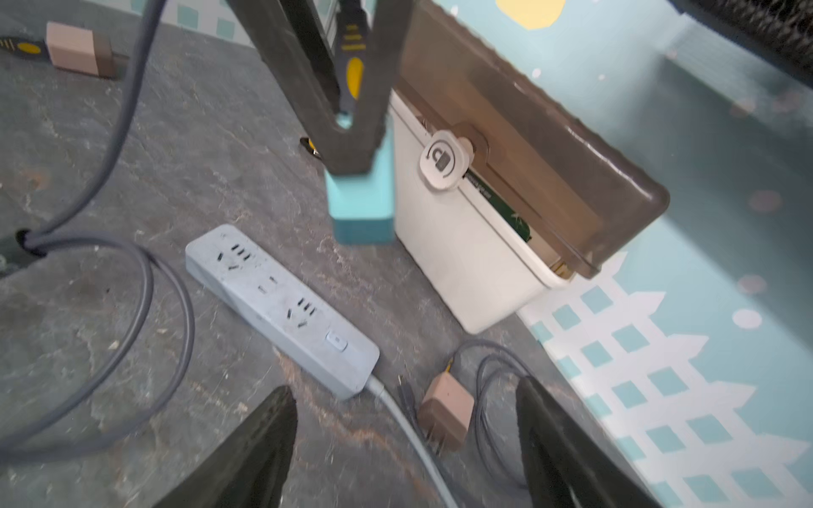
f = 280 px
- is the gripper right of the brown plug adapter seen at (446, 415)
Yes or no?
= no
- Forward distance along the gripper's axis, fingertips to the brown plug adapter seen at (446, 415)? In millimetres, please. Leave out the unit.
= 100
